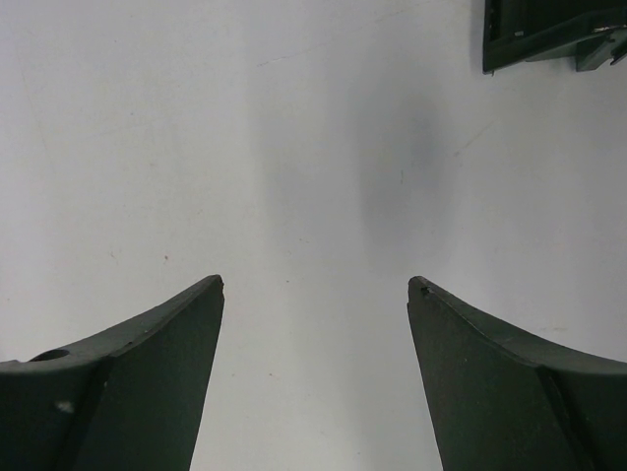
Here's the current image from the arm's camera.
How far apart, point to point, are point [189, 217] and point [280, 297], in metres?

0.110m

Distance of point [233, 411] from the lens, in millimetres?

360mm

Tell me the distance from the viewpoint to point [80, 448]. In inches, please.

2.5in

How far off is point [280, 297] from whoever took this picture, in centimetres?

32.3cm

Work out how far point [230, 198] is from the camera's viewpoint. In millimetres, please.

327mm

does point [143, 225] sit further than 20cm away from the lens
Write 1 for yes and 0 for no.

1

